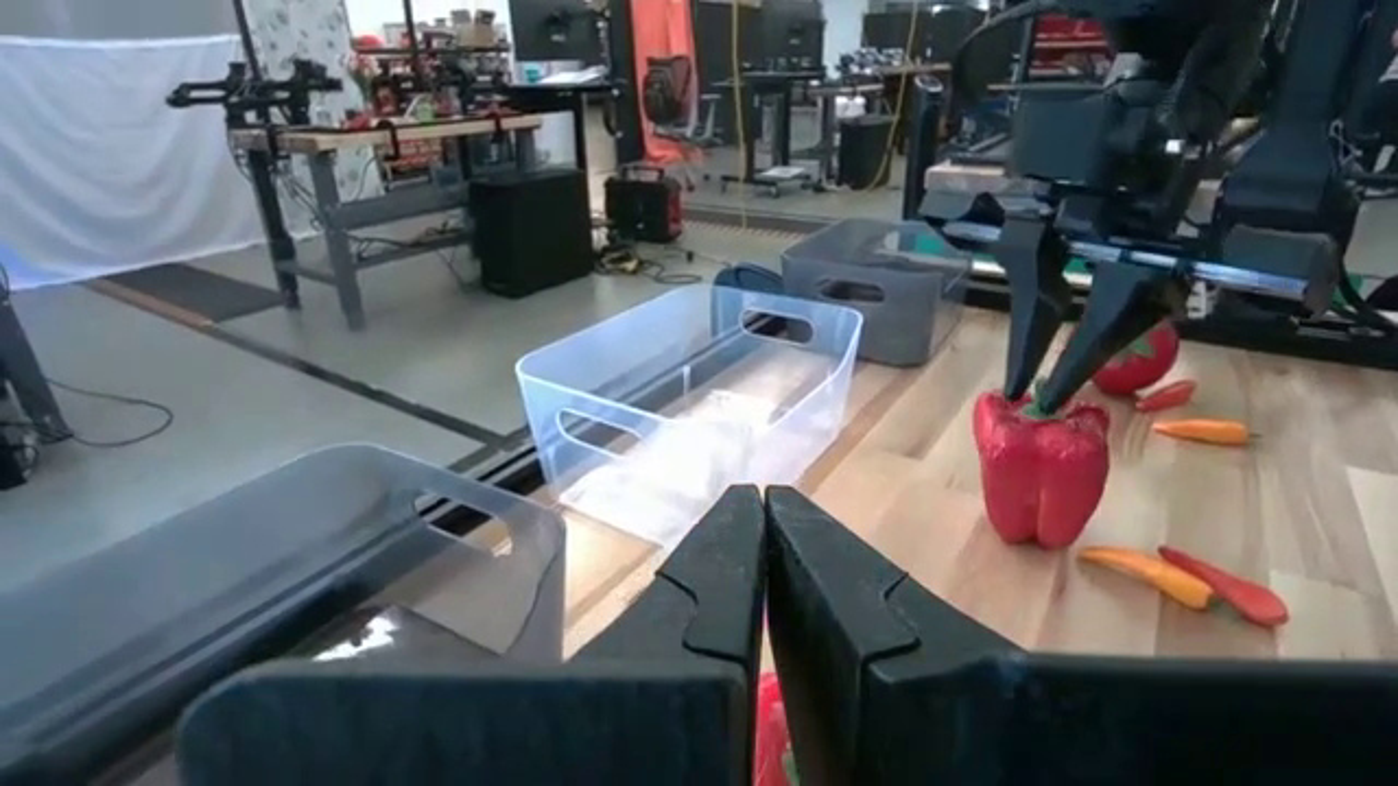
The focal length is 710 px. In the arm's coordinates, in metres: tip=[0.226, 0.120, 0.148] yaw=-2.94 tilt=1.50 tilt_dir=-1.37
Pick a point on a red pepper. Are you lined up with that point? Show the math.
Red pepper: pixel (1045, 457)
Spot straight below the gripper: below the picture
Offset right in the picture ~ 0.146 m
Offset up in the picture ~ 0.199 m
Picture right, in the arm's axes = (cos(yaw), sin(yaw)) = (cos(-2.94), sin(-2.94)) = (-0.980, -0.200)
Picture up, in the arm's axes = (-sin(yaw), cos(yaw)) = (0.200, -0.980)
Move = offset right * picture right + offset up * picture up = 0.146 * (-0.980, -0.200) + 0.199 * (0.200, -0.980) = (-0.103, -0.224) m
Target = tip + move = (0.226, 0.120) + (-0.103, -0.224) = (0.123, -0.104) m
Length of the move = sqrt((-0.103)**2 + (-0.224)**2) = 0.247 m
Lined up (within 0.02 m)? 0.247 >= 0.02, so no
